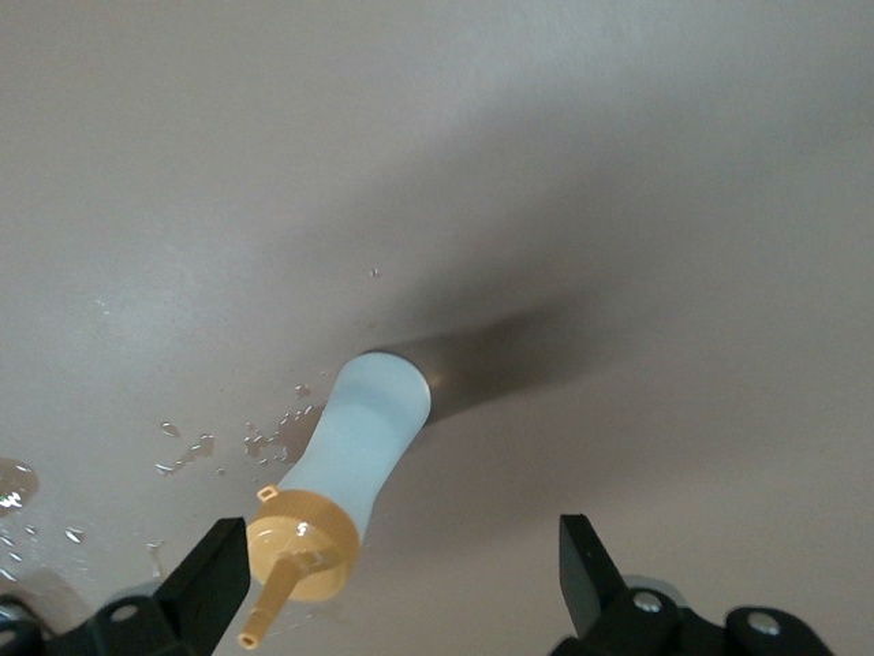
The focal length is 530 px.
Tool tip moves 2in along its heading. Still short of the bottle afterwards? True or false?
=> True
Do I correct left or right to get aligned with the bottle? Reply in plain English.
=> I'm going with left.
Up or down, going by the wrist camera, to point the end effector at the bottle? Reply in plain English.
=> Should be down.
